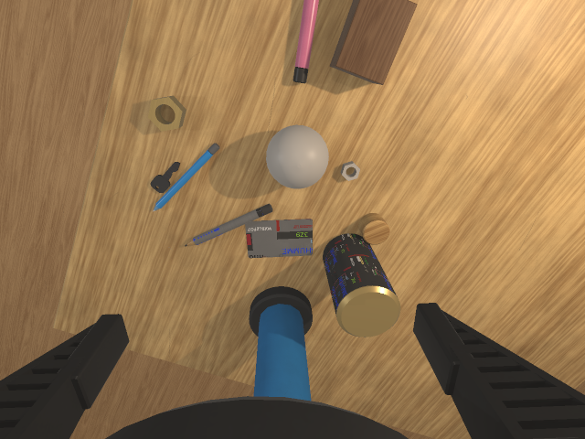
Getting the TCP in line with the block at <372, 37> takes 86 mm right and 106 mm up.
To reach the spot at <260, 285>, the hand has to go left.
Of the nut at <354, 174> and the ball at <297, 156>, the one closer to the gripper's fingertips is the ball.
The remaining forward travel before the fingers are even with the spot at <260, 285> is 304 mm.
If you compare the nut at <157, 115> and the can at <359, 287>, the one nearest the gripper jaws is the can.
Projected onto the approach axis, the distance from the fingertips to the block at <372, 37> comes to 258 mm.
